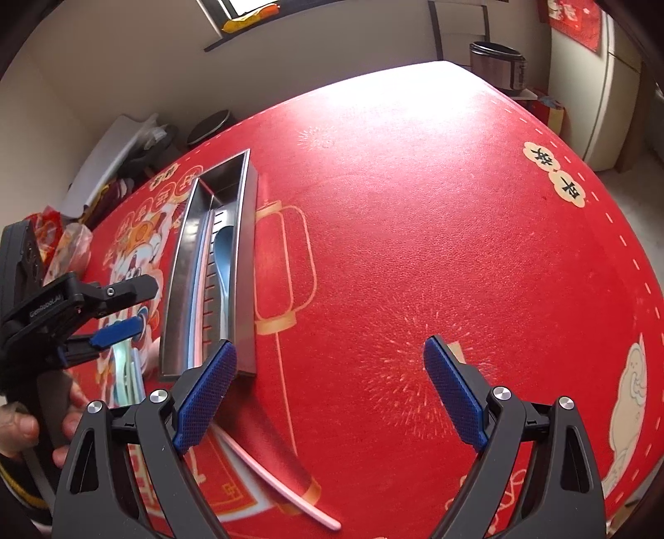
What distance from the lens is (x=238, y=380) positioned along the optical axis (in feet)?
0.675

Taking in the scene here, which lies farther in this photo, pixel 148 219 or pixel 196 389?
pixel 148 219

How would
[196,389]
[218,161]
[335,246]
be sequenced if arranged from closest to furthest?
1. [196,389]
2. [335,246]
3. [218,161]

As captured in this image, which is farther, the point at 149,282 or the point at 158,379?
the point at 158,379

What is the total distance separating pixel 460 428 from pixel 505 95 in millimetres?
490

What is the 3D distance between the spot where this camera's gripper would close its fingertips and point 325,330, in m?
0.075

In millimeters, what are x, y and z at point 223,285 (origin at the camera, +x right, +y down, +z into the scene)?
(-98, 10, 229)

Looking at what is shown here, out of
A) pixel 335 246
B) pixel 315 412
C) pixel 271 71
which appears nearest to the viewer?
pixel 315 412

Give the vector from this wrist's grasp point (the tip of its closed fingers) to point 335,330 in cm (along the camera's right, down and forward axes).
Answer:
(0.6, 0.7, 7.3)

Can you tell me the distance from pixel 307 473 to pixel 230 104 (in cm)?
133.1

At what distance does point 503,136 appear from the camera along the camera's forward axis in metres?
0.238

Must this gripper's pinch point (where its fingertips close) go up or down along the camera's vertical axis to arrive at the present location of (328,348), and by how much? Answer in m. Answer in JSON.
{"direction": "down", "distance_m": 0.021}

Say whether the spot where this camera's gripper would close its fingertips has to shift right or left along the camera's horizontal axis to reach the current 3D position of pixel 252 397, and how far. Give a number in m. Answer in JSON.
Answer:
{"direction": "left", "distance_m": 0.065}

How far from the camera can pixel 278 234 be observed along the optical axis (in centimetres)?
26.7

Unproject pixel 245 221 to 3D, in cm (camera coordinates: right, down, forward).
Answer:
(-8.5, -5.7, 25.4)

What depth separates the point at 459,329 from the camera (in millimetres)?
171

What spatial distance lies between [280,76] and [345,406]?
1253 millimetres

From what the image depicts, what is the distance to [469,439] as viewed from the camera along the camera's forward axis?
0.061m

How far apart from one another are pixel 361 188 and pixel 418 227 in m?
0.078

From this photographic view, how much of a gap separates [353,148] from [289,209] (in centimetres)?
11.6

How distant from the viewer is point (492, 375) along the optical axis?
147 millimetres

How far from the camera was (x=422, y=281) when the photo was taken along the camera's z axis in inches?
7.76

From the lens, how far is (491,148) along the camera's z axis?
0.772 ft

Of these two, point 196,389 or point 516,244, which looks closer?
point 196,389

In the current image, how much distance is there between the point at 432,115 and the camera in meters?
0.289

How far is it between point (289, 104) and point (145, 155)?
79.3cm

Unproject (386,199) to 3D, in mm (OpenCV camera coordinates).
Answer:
(60, -76, 245)
